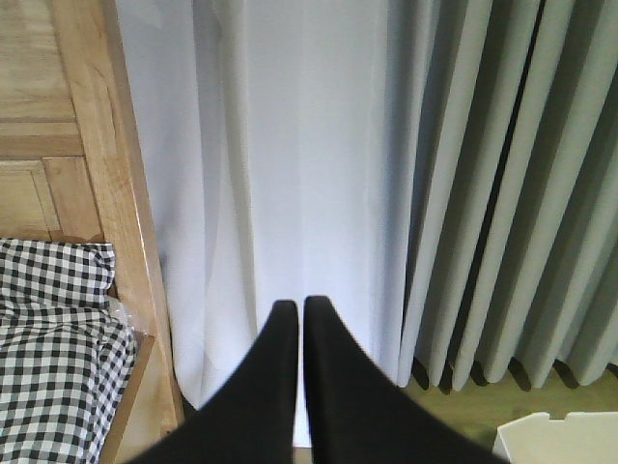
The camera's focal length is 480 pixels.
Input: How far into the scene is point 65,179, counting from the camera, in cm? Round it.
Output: That's 73 cm.
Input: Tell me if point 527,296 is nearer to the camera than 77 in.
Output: yes
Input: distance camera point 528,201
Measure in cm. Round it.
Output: Close to 103 cm.
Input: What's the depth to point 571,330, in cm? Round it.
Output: 123 cm or so.
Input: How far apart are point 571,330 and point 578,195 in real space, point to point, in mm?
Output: Roughly 398 mm in a straight line.
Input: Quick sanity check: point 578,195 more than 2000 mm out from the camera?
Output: no
